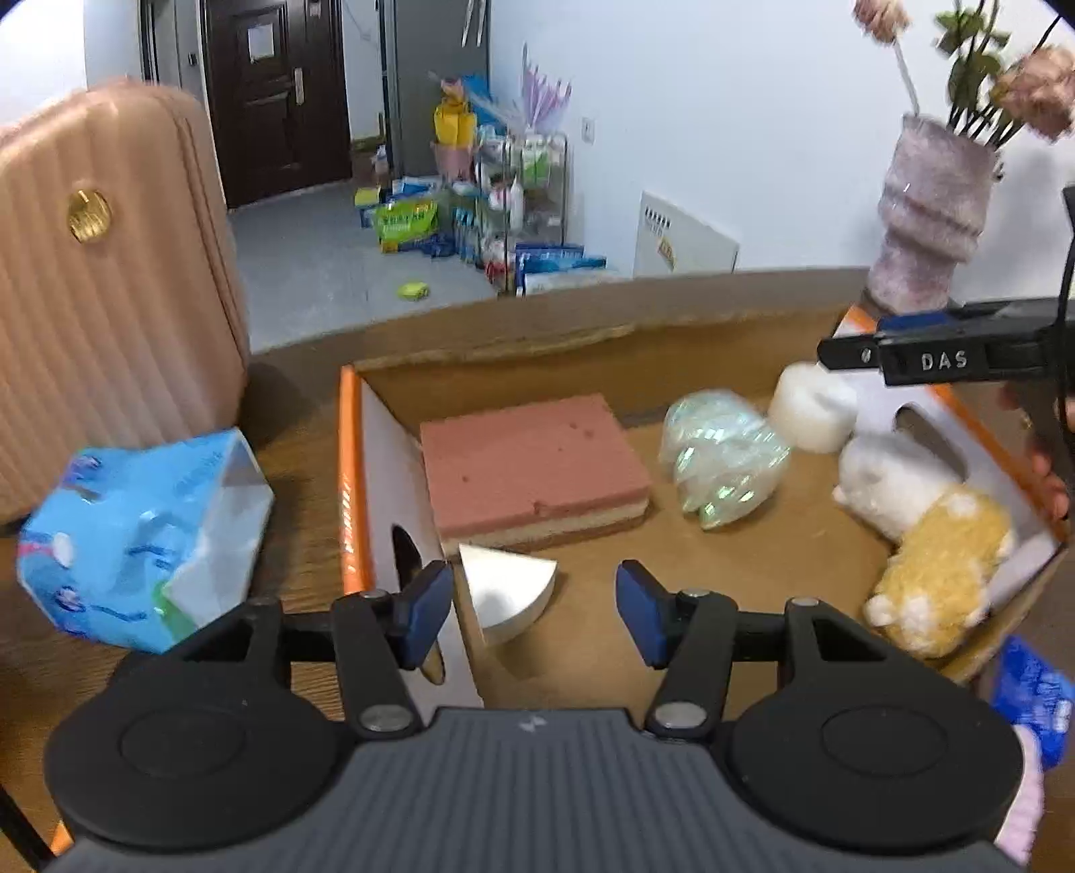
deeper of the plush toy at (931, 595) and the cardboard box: cardboard box
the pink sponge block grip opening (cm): 9.8
